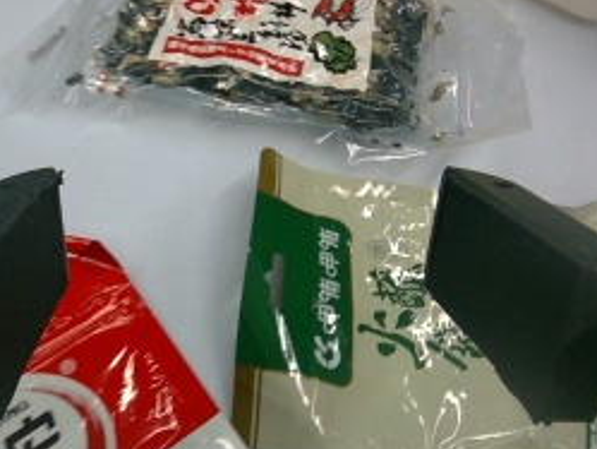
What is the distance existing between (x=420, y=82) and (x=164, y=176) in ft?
0.480

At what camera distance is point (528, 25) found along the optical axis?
1.167 feet

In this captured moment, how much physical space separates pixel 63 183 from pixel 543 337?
22.1cm

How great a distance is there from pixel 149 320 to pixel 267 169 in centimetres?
8.2

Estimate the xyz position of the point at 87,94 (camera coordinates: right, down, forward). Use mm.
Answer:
(-112, -69, 264)

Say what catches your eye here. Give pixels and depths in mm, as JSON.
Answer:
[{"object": "green-and-cream pouch", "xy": [413, 342], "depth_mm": 221}, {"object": "red packet", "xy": [92, 414], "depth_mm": 185}]

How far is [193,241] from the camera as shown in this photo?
235 millimetres

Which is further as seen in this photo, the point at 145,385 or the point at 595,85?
the point at 595,85

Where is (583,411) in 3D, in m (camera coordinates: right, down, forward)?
(0.043, 0.028, 0.086)

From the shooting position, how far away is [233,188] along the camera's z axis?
254 mm

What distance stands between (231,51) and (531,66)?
18.2 centimetres

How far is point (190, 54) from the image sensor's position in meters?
0.278

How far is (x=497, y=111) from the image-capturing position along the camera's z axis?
30.5 cm

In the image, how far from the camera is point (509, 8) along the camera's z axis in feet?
1.190

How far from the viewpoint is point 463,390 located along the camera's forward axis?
21.7cm

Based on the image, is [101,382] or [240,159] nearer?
[101,382]

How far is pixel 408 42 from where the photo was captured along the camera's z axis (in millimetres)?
311

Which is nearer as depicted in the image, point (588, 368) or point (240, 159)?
point (588, 368)
